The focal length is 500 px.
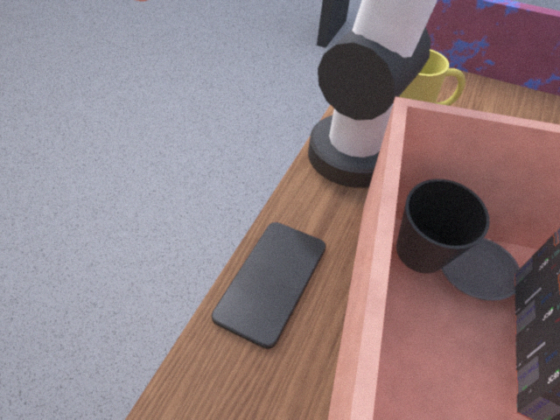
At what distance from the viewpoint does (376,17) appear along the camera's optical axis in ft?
1.73

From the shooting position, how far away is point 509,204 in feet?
1.90

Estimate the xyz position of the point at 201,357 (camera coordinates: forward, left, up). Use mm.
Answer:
(499, 79, -149)

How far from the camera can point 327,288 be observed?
1.856ft

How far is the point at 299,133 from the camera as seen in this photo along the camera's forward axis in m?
2.00

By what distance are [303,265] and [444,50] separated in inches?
20.21

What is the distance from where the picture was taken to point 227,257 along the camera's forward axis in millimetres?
1567

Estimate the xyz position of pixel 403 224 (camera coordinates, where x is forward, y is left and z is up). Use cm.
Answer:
(52.2, -12.6, -1.5)

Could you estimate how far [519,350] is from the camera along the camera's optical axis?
478 mm

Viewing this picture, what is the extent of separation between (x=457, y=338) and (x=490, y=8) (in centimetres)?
53.7

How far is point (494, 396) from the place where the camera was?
0.49m

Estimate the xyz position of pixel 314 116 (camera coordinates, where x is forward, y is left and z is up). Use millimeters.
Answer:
(2075, -141, 385)

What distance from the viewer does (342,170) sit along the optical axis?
652 mm

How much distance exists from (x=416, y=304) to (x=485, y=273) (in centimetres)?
9.4

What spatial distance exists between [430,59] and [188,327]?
1.687ft

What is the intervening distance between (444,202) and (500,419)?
217 millimetres

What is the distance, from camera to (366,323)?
13.65 inches
